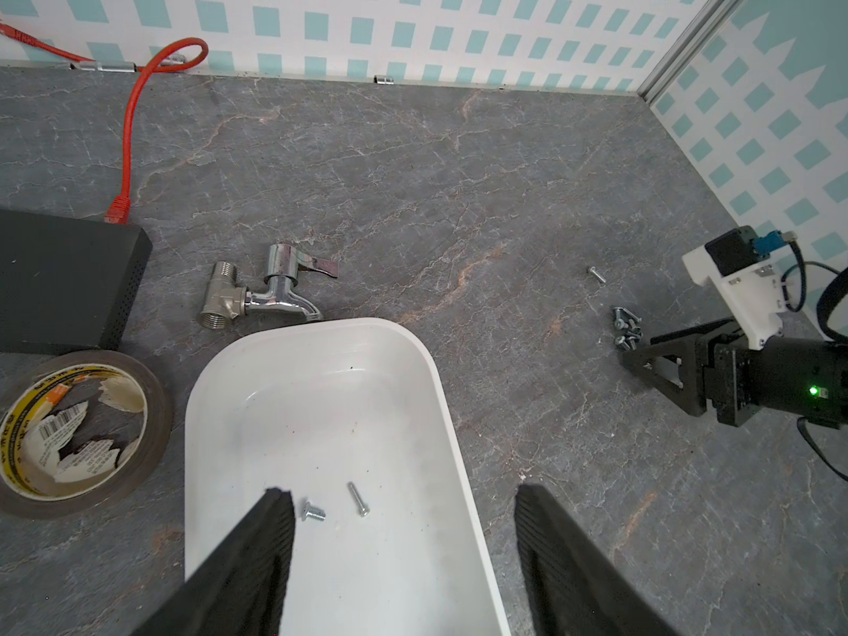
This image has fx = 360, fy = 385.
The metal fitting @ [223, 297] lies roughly 9.7 inches from the fingertips.
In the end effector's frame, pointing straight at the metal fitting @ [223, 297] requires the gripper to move down.
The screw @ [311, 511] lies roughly 7.5 inches from the fingertips.
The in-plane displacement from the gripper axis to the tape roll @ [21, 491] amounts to 8.9 inches to the left and 3.9 inches down.
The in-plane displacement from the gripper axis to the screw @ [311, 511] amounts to 2.5 inches to the left and 5.8 inches down.
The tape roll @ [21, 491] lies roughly 10.2 inches from the fingertips.
